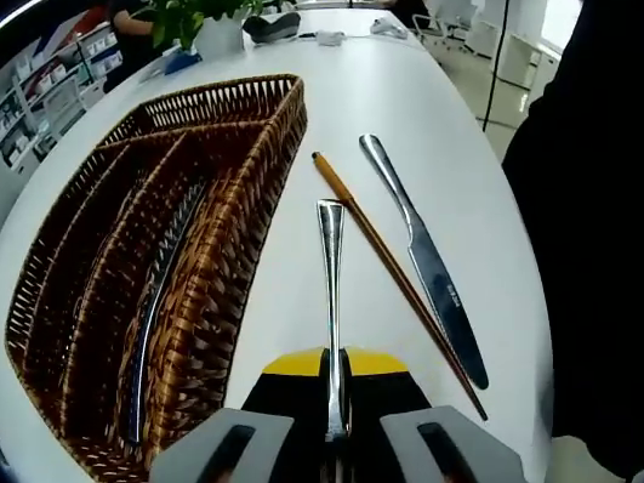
In camera coordinates, point [364, 374] has a depth of 7.8 centimetres.
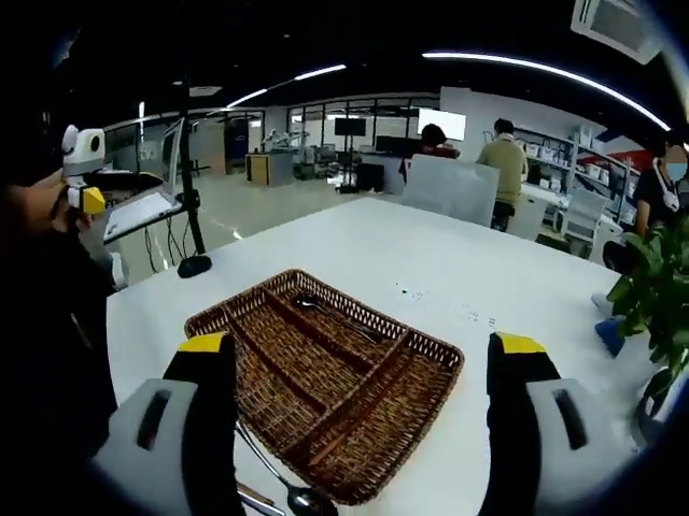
In camera coordinates, the wicker tray at [323, 371] has a depth of 28.1 centimetres.
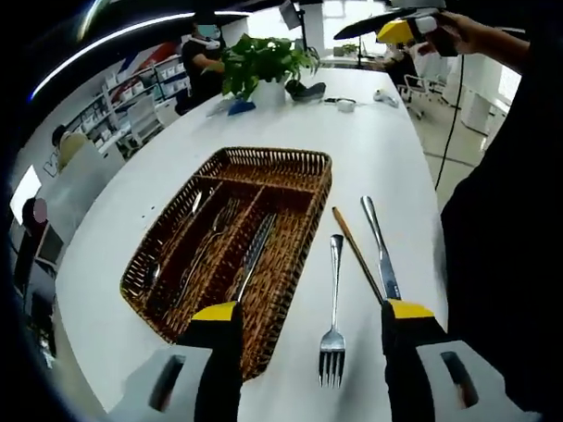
In camera coordinates, the silver spoon at [193, 205] has a depth of 35.3 centimetres.
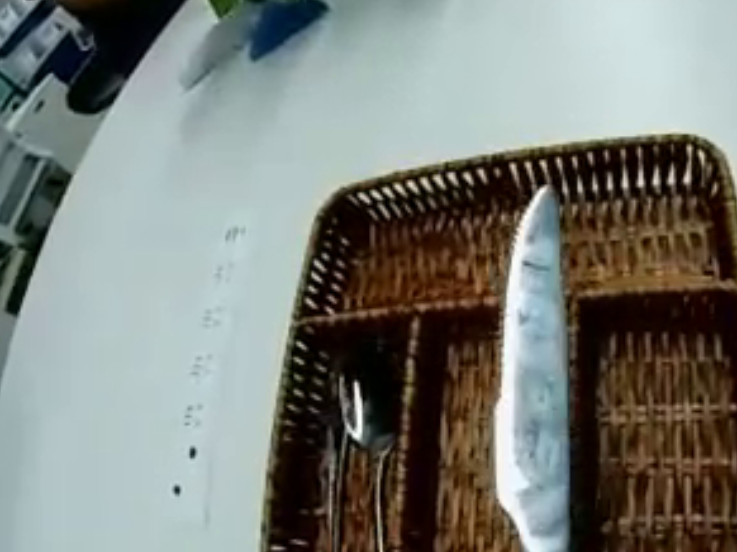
In camera coordinates, the brown wicker tray at [682, 406] has a depth of 22.3 centimetres.
